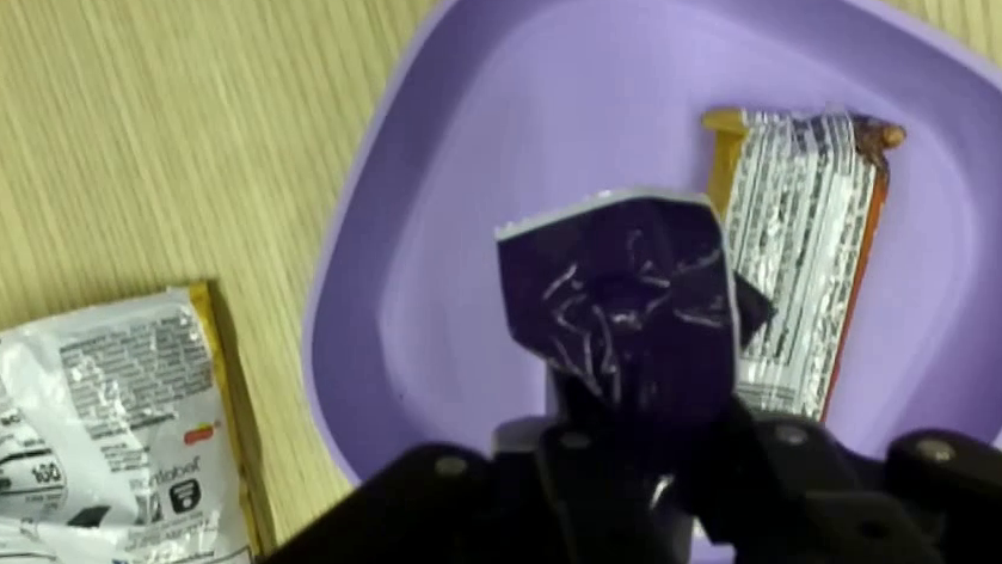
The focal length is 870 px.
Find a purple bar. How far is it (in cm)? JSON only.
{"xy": [612, 280], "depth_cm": 13.9}
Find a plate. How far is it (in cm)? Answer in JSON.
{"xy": [521, 127], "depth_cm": 25.2}
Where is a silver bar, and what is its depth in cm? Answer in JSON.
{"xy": [798, 257], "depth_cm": 22.0}
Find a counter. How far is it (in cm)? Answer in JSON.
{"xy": [56, 185], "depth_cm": 28.2}
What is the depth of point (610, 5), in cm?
23.7
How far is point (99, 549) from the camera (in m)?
0.28
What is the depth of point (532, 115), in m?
0.25
